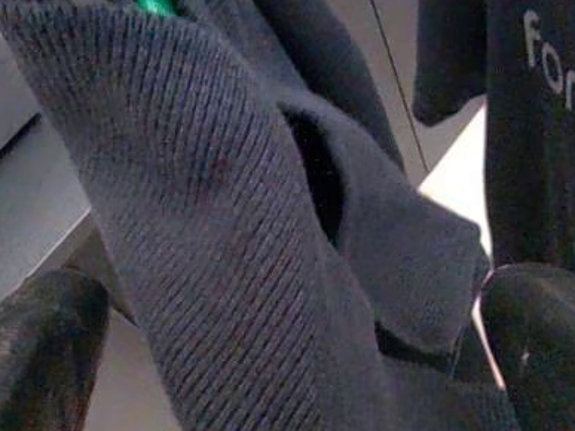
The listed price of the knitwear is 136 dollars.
From where this photo was taken, how far away is the surface at (272, 245) in centimeters? A rough figure will do. Answer: 7cm
In this picture, how far from the camera is the surface at (107, 220) in centimeters? A rough figure will do. Answer: 8cm
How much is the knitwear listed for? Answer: It is listed for 136 dollars.
Does the surface at (76, 226) lie farther from the camera than the surface at (195, 21)? Answer: yes
Compute the depth of the dark ribbed garment near (256, 286) in camera coordinates. I need it in centimeters. A rough figure will do. Answer: 7cm
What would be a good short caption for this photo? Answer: Dark ribbed garment up close
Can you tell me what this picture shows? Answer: A dark grey ribbed knit garment fills the middle of the view, with black gripper fingers at the lower corners and a black fabric item with pale lettering at the upper right.
